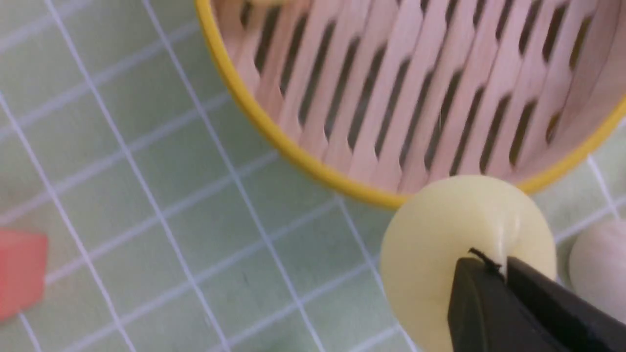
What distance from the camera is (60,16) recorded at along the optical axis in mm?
252

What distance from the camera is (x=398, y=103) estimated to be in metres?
0.239

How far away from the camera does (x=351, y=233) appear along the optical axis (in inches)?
10.24

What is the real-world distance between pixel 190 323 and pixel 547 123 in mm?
227

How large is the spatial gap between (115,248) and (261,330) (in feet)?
0.320

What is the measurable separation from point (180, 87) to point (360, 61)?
104 millimetres

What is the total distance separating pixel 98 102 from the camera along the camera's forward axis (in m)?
0.254

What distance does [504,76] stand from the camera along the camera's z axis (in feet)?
0.779

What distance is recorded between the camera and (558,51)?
0.772 feet

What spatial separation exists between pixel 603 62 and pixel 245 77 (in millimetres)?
185

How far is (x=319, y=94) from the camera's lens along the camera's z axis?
23.6cm

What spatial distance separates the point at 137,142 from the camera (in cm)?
25.6

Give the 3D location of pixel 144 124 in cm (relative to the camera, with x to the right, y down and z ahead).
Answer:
(-9.9, -3.3, 25.6)

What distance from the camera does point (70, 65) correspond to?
253mm

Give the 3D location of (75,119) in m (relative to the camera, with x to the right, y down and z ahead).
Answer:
(-0.137, -0.036, 0.254)

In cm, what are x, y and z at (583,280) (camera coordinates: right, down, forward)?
(15.9, 5.9, 26.4)

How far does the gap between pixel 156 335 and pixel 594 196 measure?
27.1cm

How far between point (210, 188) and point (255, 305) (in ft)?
0.242
